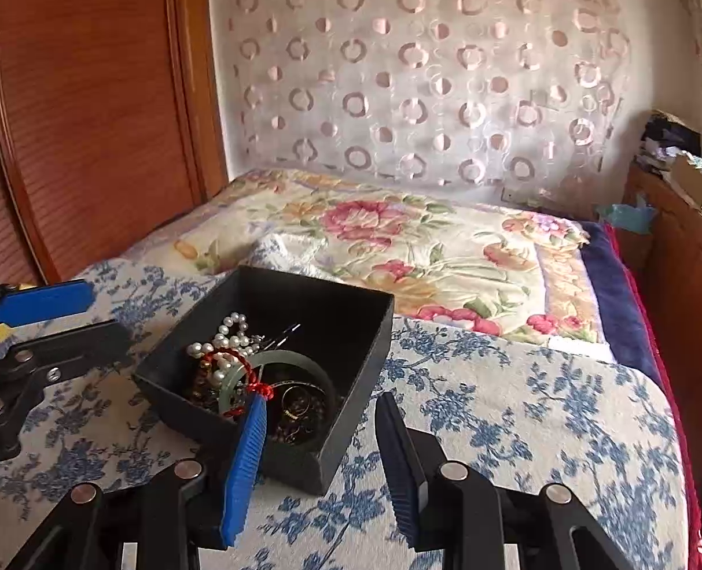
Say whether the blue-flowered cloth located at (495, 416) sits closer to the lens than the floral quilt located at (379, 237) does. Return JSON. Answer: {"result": true}
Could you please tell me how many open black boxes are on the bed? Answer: Just one
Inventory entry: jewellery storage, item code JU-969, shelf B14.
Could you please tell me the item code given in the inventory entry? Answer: The item code is JU-969.
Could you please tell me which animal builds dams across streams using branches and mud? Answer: The beaver
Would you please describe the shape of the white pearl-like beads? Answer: Small and round
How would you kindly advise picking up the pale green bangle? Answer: Please grip it gently by its rim and avoid dropping or knocking it, as it may be brittle.
